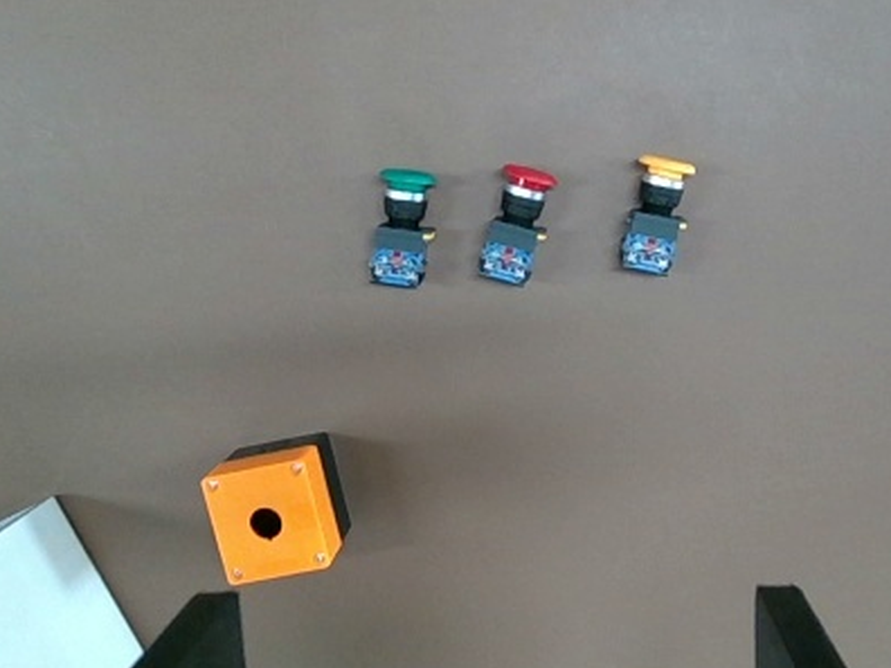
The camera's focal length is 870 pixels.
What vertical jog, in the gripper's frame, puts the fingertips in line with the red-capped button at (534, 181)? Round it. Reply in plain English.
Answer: The gripper's vertical error to the red-capped button at (534, 181), expressed in its own frame, is 8 centimetres up.
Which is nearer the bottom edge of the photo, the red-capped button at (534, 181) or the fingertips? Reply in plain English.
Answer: The fingertips are nearer the bottom of the photo than the red-capped button at (534, 181).
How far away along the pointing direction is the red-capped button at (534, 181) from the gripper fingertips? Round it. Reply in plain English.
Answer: For the fingertips to be even with the red-capped button at (534, 181), the arm must advance 43 centimetres.
